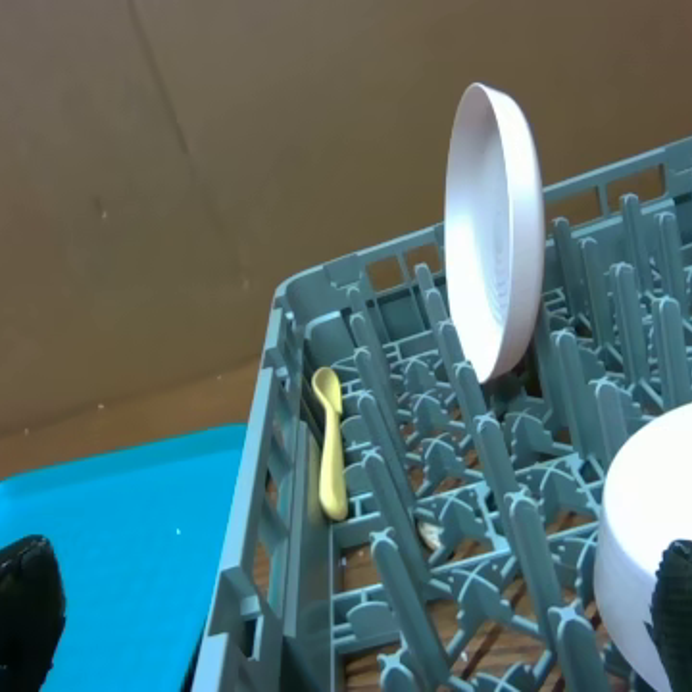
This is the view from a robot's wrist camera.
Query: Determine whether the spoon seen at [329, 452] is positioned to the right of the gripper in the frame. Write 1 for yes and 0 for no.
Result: 0
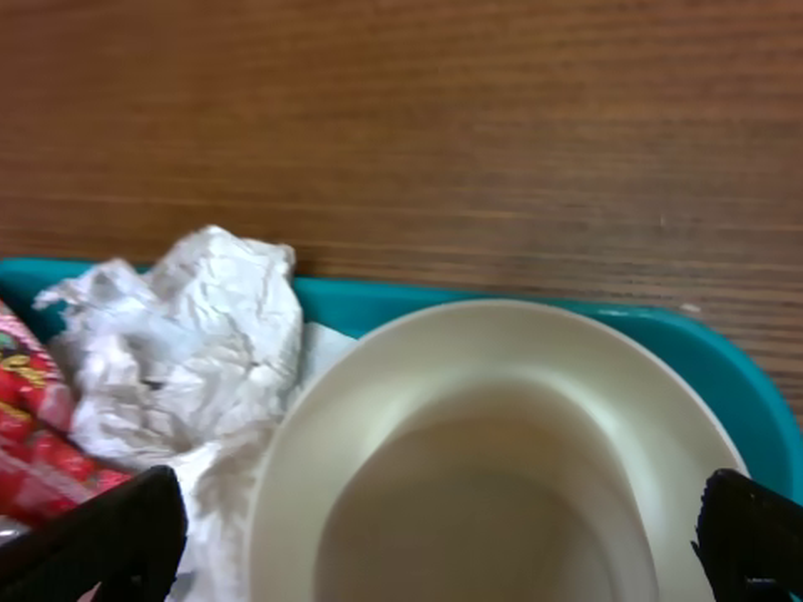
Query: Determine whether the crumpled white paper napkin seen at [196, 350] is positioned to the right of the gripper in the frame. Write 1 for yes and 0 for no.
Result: 0
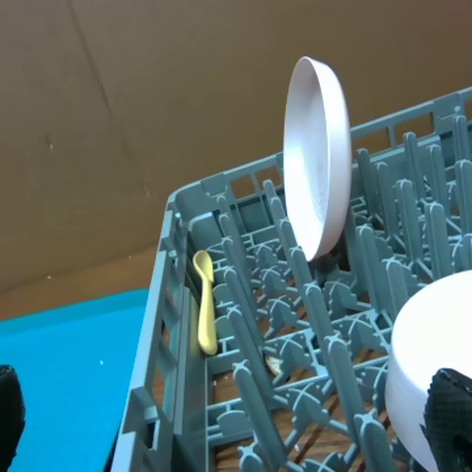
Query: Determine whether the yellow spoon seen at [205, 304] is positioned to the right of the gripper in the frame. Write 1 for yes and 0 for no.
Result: 0
